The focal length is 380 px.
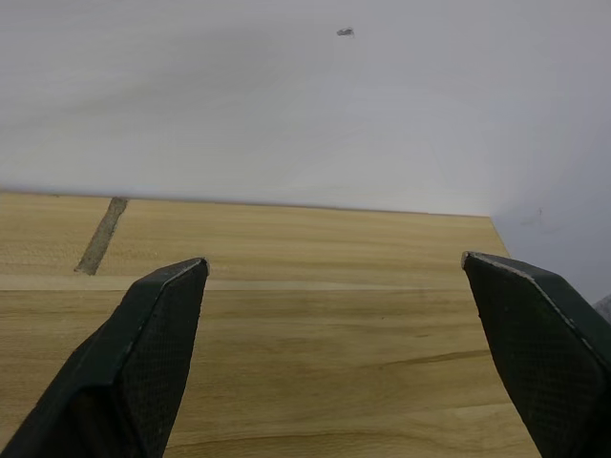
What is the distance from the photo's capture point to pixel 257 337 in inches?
6.72

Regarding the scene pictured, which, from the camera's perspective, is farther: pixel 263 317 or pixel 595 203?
pixel 595 203

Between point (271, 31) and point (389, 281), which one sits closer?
point (271, 31)

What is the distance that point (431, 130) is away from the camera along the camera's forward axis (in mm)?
208

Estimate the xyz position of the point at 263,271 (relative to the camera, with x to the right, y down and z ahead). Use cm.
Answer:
(-2.2, 2.1, 19.5)

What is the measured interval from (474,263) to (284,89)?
0.125 metres

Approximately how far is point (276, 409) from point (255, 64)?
0.150m

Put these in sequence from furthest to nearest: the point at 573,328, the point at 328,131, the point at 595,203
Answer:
the point at 595,203 > the point at 328,131 > the point at 573,328

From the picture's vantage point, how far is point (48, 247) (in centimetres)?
17.2

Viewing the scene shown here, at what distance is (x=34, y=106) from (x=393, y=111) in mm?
175

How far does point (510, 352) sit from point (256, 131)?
158 millimetres

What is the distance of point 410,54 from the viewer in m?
0.172

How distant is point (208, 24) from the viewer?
0.152 metres

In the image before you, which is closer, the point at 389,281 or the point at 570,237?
the point at 389,281

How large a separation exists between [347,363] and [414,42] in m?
0.151

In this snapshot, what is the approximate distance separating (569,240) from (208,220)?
11.84 inches

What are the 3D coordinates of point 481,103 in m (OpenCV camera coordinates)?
(0.094, -0.069, 0.197)

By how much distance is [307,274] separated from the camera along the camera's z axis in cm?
20.2

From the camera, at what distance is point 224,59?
0.539 feet

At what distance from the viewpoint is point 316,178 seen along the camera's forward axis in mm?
228

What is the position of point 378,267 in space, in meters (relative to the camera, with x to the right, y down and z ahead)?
(0.042, 0.021, 0.218)

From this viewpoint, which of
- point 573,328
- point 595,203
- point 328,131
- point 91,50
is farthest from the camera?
point 595,203

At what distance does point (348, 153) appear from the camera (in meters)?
0.215
